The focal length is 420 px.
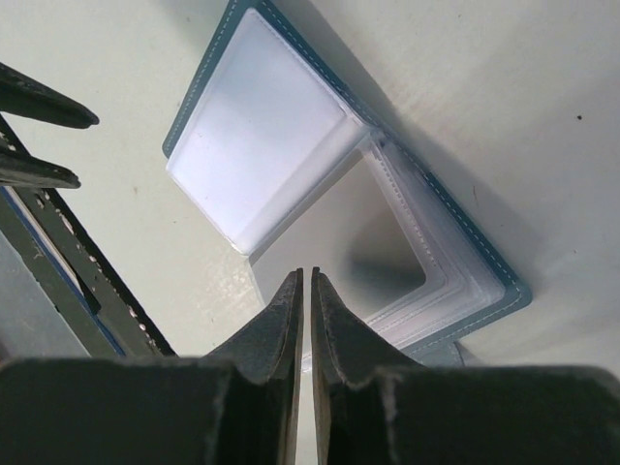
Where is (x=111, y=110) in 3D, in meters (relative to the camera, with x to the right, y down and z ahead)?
(-0.116, -0.071, 0.243)

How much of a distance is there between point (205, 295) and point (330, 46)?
169mm

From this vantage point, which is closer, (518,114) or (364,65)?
(518,114)

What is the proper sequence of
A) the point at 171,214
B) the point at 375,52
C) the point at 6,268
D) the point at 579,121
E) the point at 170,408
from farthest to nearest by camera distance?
the point at 6,268
the point at 171,214
the point at 375,52
the point at 579,121
the point at 170,408

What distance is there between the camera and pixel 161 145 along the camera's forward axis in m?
0.229

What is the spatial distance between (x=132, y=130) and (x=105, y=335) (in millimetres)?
206

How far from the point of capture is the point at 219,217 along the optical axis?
0.202m

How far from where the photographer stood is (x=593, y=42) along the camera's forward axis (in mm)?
111

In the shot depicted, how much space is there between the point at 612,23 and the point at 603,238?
2.40 inches

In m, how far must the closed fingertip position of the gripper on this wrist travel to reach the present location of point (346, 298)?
0.024

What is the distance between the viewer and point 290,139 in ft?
0.530

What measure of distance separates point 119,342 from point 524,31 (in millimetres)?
359

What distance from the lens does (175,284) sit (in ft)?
0.902

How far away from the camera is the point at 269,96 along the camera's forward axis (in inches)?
6.22

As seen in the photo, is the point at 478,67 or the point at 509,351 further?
the point at 509,351

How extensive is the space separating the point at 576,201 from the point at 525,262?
2.6cm

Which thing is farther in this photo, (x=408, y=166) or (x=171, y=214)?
(x=171, y=214)

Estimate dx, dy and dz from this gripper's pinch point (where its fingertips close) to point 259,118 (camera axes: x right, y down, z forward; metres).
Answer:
(-0.019, -0.062, 0.015)

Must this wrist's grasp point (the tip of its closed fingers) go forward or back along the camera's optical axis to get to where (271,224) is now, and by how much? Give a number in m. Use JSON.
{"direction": "forward", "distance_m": 0.038}

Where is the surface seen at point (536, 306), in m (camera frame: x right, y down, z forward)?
(0.080, 0.026, 0.146)

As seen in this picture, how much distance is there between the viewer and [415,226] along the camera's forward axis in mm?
139

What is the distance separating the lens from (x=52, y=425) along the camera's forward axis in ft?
0.098

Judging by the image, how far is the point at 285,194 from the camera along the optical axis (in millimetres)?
175

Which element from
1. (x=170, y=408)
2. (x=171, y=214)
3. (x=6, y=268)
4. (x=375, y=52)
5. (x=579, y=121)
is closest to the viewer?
(x=170, y=408)

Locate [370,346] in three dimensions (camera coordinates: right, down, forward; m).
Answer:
(0.012, 0.022, 0.081)

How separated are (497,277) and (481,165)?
3.8 cm

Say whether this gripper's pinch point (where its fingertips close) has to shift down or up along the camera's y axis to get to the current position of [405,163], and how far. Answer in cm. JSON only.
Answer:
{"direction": "up", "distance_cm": 4.1}
